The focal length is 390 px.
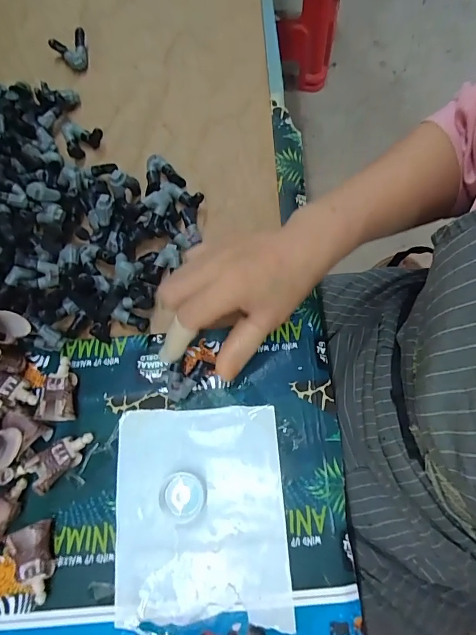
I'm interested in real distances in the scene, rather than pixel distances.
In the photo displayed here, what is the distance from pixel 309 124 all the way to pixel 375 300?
1.067 meters

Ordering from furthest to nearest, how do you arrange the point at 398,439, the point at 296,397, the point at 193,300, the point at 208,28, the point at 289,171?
the point at 208,28 → the point at 289,171 → the point at 398,439 → the point at 296,397 → the point at 193,300

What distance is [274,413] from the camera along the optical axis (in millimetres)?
301

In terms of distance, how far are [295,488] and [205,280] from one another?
0.164 m

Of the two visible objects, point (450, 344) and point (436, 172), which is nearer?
point (450, 344)

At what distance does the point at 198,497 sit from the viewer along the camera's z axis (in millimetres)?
278

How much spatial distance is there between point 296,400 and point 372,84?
135.8cm

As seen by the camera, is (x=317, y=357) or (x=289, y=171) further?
(x=289, y=171)

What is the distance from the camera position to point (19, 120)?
0.373 meters

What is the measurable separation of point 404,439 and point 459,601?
0.151 metres

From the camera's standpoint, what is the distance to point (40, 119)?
0.384 m

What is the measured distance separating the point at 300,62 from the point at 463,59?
0.624 m

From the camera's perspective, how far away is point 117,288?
0.321m

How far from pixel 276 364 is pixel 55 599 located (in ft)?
0.743

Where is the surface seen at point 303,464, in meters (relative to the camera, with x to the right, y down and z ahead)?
(0.048, 0.109, 0.287)

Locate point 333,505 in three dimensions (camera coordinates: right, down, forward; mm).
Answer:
(69, 136, 281)

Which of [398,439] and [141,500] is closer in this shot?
[141,500]

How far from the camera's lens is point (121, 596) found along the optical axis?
26.8 centimetres

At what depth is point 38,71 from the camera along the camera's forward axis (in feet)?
1.371

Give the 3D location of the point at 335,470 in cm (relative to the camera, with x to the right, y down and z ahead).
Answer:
(7.1, 11.2, 28.4)

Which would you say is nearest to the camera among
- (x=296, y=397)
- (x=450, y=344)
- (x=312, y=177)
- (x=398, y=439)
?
(x=450, y=344)

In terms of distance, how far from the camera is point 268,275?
27.2 cm

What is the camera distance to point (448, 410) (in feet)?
0.748
